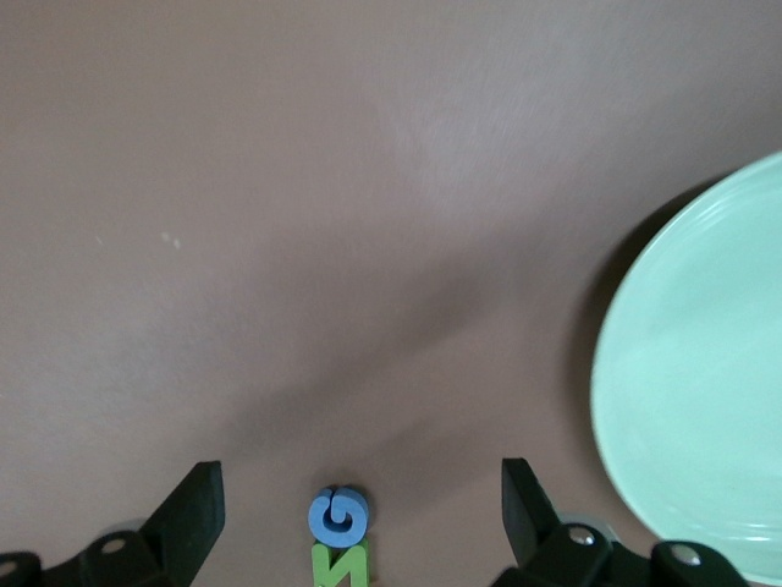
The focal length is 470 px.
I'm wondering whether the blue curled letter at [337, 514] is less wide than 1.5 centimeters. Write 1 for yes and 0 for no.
0
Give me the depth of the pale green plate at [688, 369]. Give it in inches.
8.7 inches from the camera.
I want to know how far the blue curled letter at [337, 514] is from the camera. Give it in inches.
Estimated at 9.7 inches.
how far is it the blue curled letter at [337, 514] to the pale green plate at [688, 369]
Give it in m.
Roughly 0.187 meters in a straight line.
